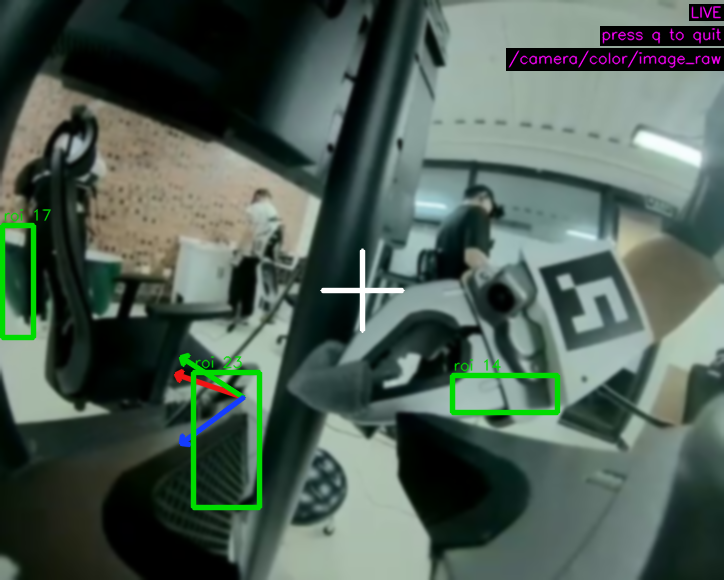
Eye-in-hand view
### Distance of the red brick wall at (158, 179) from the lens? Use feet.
approximately 6.1 ft

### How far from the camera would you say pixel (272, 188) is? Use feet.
approximately 10.4 ft

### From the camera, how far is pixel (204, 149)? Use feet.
approximately 7.3 ft

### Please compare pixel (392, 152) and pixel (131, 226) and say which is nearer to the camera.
pixel (392, 152)

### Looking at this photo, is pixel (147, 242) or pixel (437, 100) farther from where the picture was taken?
pixel (437, 100)

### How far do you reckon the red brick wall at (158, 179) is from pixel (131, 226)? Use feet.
approximately 1.9 ft

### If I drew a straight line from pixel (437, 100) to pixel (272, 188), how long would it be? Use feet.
approximately 7.9 ft

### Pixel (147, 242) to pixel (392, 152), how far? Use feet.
approximately 9.5 ft

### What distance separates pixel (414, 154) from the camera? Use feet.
approximately 1.8 ft

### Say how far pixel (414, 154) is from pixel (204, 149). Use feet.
approximately 9.5 ft

